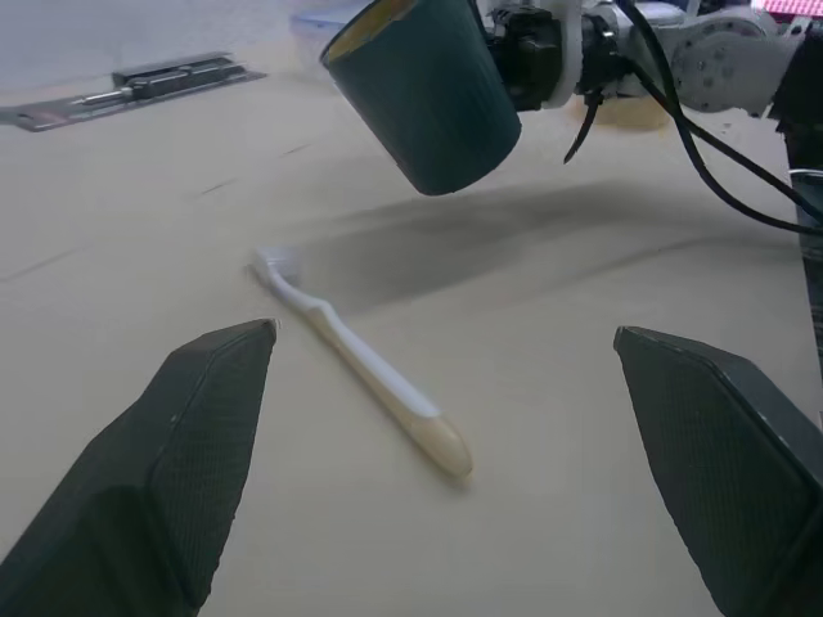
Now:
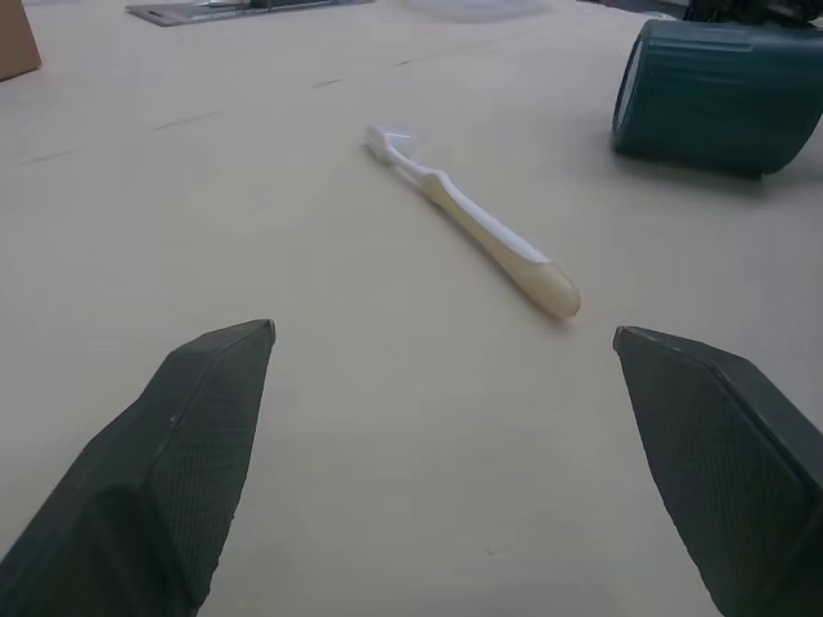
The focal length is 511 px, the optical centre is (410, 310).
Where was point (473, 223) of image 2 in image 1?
[356, 352]
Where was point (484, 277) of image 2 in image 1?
[369, 410]
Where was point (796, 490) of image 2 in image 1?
on the gripper
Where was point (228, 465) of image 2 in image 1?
on the gripper
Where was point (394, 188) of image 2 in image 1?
[279, 313]
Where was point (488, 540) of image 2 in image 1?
out of view
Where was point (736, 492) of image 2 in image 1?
on the gripper
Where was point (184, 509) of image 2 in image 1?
on the gripper
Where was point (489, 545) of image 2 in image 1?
out of view
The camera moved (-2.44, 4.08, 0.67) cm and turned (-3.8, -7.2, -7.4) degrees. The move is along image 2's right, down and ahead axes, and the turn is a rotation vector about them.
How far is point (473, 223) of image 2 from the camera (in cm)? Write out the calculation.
In image 1: (356, 352)
Lens distortion: small
Without the rotation = (356, 352) rotated by (3.8, 7.2, 7.4) degrees = (418, 315)
Shift in y = 315 − 223 = 92 px
Pixels from centre = 315 − 310 = 5 px
Depth = (focal length × move down − pixels from centre × move ahead) ÷ shift = (511 × 4.08 − 5 × 0.67) ÷ 92 = (2084.88 − 3.35) ÷ 92 = 2081.53 ÷ 92 = 22.6 cm
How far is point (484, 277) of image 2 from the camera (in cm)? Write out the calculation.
In image 1: (369, 410)
Lens distortion: small
Without the rotation = (369, 410) rotated by (3.8, 7.2, 7.4) degrees = (423, 373)
Shift in y = 373 − 277 = 96 px
Pixels from centre = 373 − 310 = 63 px
Depth = (focal length × move down − pixels from centre × move ahead) ÷ shift = (511 × 4.08 − 63 × 0.67) ÷ 96 = (2084.88 − 42.21) ÷ 96 = 2042.67 ÷ 96 = 21.3 cm
